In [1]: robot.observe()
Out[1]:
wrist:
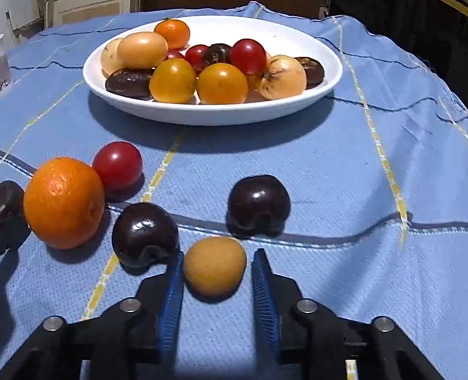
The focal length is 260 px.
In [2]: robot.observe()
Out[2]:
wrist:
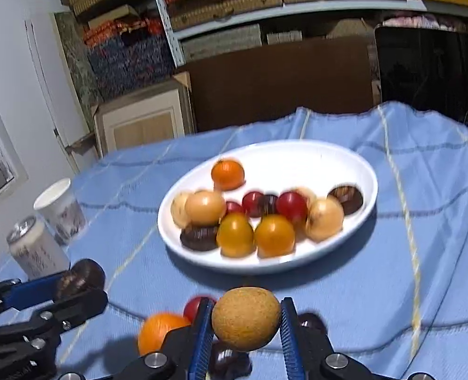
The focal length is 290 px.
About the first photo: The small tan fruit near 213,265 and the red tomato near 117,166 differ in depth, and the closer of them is the small tan fruit.
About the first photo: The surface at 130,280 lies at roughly 4.7 inches from the camera.
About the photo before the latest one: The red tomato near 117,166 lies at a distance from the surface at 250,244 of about 3.3 inches.
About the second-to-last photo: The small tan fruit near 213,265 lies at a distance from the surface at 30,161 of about 6.9 inches.
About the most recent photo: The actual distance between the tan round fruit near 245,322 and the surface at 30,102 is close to 63.8 inches.
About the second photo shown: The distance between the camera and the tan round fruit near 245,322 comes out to 3.9 inches.
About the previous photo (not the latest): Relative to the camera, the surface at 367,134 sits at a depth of 8.1 inches.
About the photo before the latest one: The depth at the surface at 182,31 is 10.4 inches.
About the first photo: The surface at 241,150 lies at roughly 7.2 inches from the camera.
